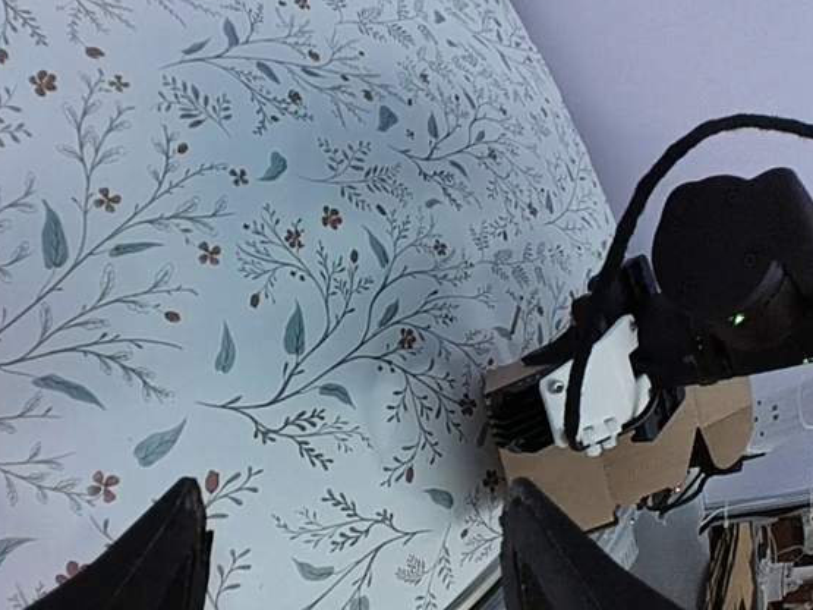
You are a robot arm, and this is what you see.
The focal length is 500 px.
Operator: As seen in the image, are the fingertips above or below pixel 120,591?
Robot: Above.
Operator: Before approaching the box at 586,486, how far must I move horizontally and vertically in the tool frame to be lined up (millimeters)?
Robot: right by 149 / down by 165
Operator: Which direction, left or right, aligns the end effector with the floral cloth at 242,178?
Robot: left
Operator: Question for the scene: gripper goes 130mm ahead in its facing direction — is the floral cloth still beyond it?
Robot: Yes.
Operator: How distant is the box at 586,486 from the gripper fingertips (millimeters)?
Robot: 254
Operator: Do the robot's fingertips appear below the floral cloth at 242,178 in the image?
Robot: Yes.
